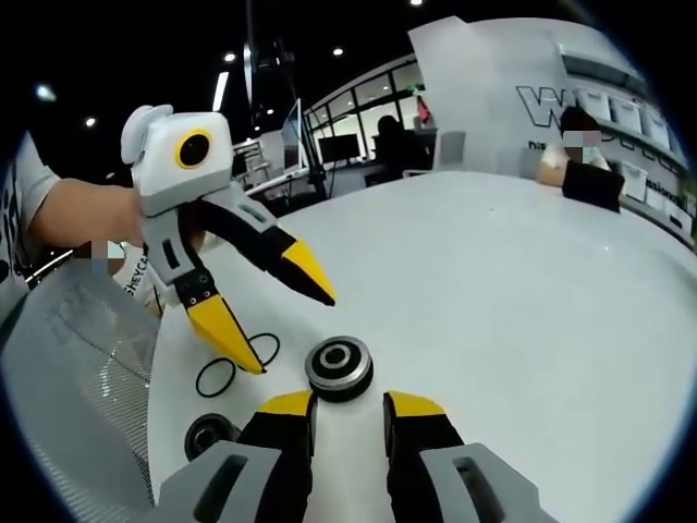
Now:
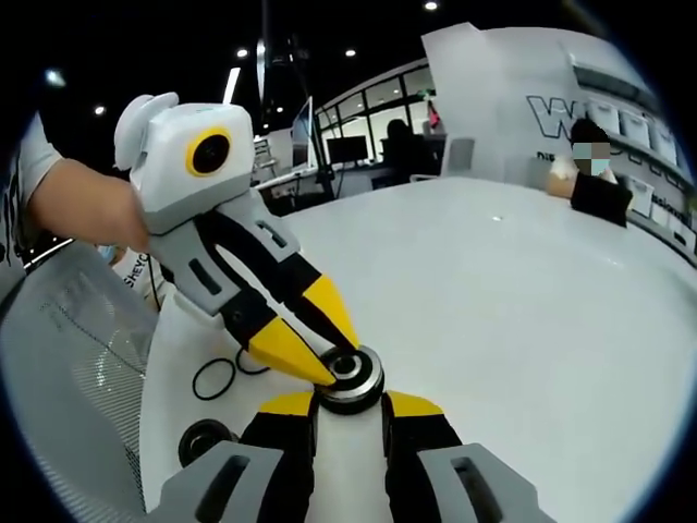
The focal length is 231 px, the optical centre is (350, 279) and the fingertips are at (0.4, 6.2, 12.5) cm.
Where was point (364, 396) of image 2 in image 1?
[355, 383]
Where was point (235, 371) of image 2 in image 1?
[235, 369]
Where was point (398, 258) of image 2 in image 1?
[389, 253]
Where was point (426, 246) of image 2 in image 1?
[417, 241]
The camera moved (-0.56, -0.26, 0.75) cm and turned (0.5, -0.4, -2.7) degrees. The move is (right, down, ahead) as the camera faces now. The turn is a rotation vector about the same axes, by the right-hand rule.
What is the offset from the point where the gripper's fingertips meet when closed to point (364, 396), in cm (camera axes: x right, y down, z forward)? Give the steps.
In image 1: (355, 383)
Lens distortion: too large to triangulate
Estimated depth ≈ 11.3 cm
Right of the camera ≈ 0.8 cm
Down from the camera ≈ 6.3 cm
From the fingertips = (right, down, depth) − fingertips = (0.8, 6.3, 11.3) − (0.4, 6.2, 12.5) = (0.4, 0.1, -1.2) cm
Would closing now pinch that exact spot? yes
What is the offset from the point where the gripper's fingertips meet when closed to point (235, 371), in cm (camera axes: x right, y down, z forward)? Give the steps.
In image 1: (235, 369)
Lens distortion: too large to triangulate
Estimated depth ≈ 15.5 cm
Right of the camera ≈ -9.0 cm
Down from the camera ≈ 7.2 cm
From the fingertips = (right, down, depth) − fingertips = (-9.0, 7.2, 15.5) − (0.4, 6.2, 12.5) = (-9.4, 1.0, 3.0) cm
Would closing now pinch that exact spot? no
